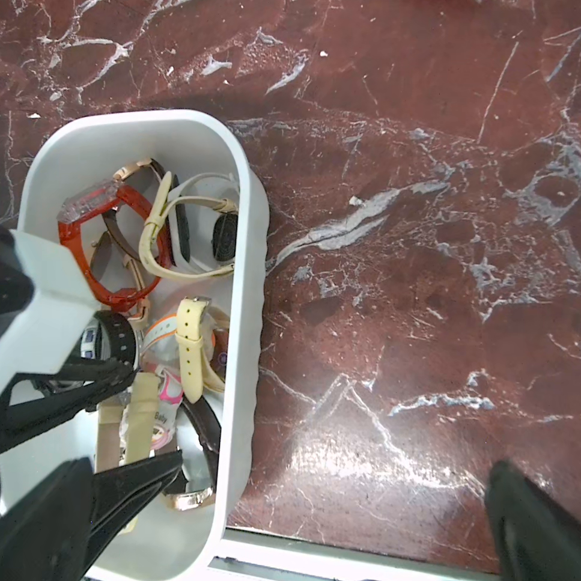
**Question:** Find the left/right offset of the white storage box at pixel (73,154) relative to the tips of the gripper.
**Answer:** left: 5.6 inches

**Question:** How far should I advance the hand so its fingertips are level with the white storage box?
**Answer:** around 8.1 inches

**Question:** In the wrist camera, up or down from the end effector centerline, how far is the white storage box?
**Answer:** up: 0.8 inches

